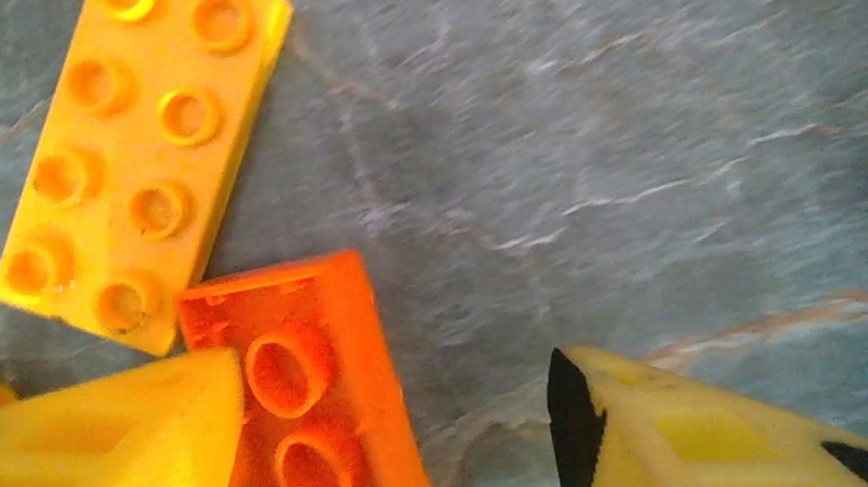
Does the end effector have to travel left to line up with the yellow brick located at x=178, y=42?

yep

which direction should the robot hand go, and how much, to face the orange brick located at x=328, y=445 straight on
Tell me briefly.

Move 0.009 m left and 0.006 m down to align with the orange brick located at x=328, y=445.

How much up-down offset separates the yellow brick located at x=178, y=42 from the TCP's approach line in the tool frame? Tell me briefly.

0.047 m up.

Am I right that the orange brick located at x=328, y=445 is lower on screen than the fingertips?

Yep.

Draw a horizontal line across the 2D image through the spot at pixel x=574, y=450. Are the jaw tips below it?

Nope.

